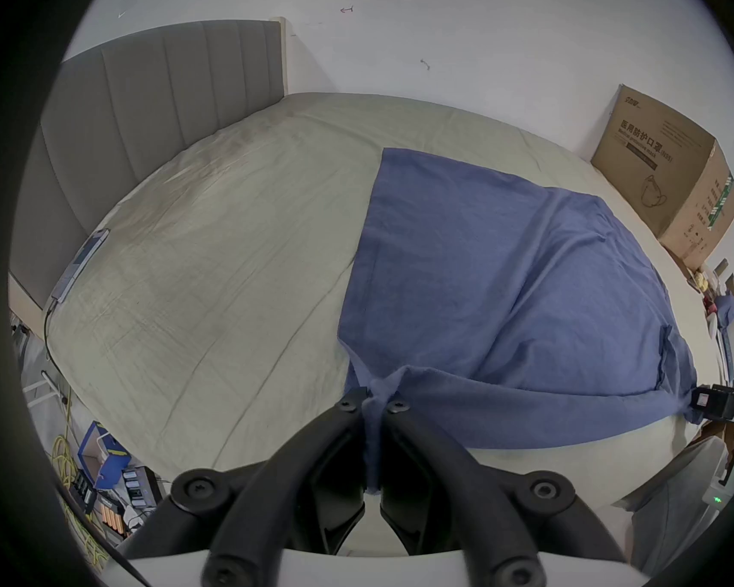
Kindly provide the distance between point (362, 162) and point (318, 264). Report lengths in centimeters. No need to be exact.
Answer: 22
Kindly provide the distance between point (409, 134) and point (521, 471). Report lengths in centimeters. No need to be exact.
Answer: 57
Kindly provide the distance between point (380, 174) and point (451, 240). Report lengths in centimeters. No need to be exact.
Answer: 15
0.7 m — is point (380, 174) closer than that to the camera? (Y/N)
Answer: Y
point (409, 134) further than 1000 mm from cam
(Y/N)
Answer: N
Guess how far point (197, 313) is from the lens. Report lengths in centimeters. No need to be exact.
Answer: 18
